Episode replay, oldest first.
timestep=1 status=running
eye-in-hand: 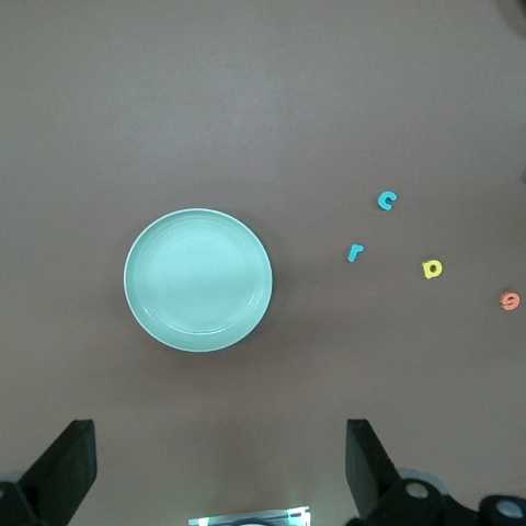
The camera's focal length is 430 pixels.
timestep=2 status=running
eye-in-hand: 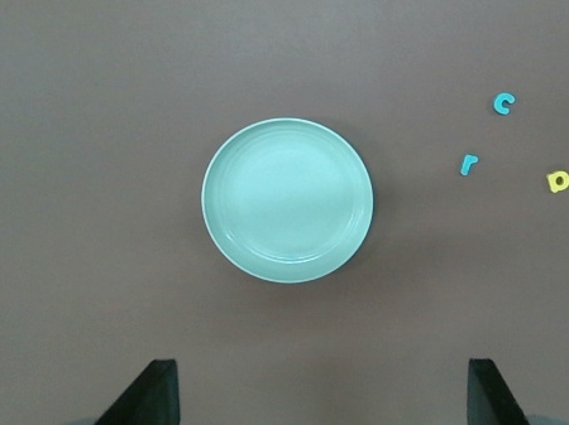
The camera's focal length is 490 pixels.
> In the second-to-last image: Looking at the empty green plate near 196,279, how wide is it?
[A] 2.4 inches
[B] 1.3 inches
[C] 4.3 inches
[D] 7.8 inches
[D] 7.8 inches
